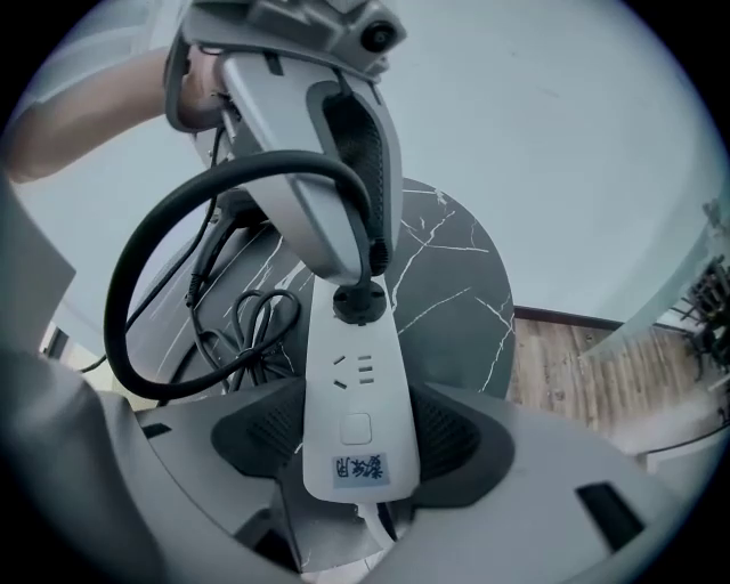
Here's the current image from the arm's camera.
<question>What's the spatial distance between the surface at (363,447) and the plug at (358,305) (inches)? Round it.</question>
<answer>approx. 3 inches</answer>
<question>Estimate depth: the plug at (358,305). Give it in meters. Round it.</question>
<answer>approx. 0.10 meters</answer>
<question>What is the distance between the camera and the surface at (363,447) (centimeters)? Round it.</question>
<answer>approx. 6 centimeters</answer>
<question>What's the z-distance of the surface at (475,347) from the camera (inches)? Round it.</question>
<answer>approx. 4 inches</answer>
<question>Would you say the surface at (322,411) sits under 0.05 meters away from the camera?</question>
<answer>nope</answer>
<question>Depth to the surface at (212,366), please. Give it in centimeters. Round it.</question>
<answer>approx. 12 centimeters</answer>
